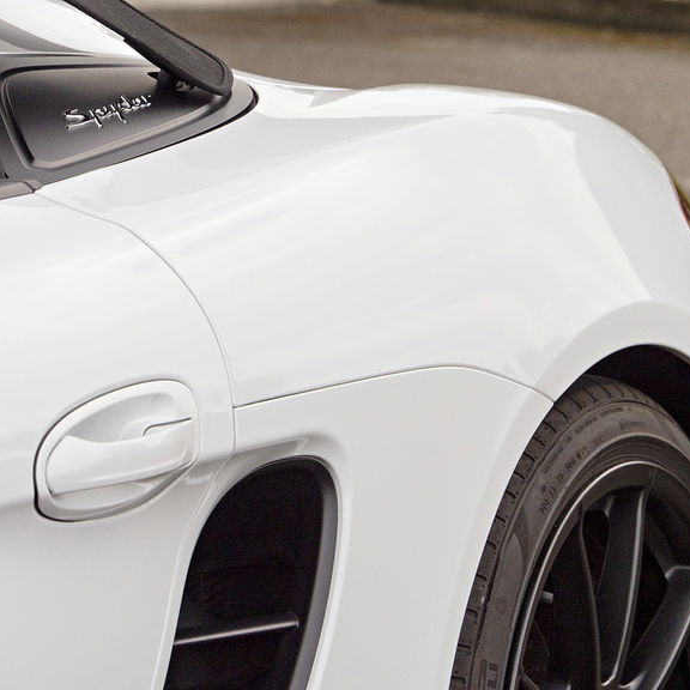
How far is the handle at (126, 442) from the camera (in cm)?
394.0
